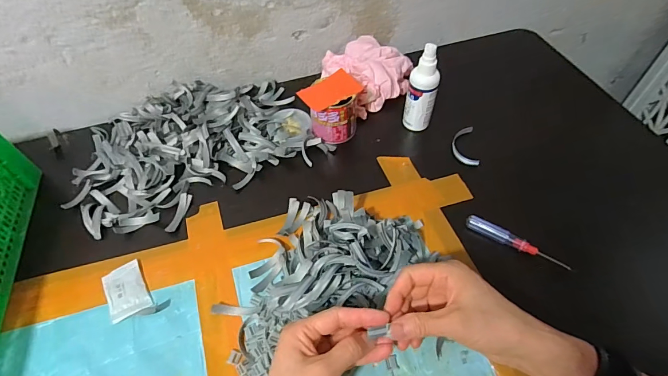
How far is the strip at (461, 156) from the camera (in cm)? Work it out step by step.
Opposite edges: (464, 127), (472, 166)
Real size across the line of sight ≈ 5.7 cm
Size in the image = √((472 - 464)² + (166 - 127)²) = 40 px
Focal length ≈ 370 px
Distance = focal length × real size / size in the image = 370 × 5.7 / 40 = 52.7 cm
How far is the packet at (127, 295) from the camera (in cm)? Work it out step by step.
Opposite edges: (116, 268), (133, 314)
Real size across the line of sight ≈ 5.3 cm
Size in the image = √((133 - 116)² + (314 - 268)²) = 49 px
Distance = focal length × real size / size in the image = 370 × 5.3 / 49 = 40.0 cm
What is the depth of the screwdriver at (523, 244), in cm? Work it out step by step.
Opposite edges: (465, 220), (571, 269)
Real size across the line of sight ≈ 13.6 cm
Size in the image = √((571 - 465)² + (269 - 220)²) = 117 px
Distance = focal length × real size / size in the image = 370 × 13.6 / 117 = 43.0 cm
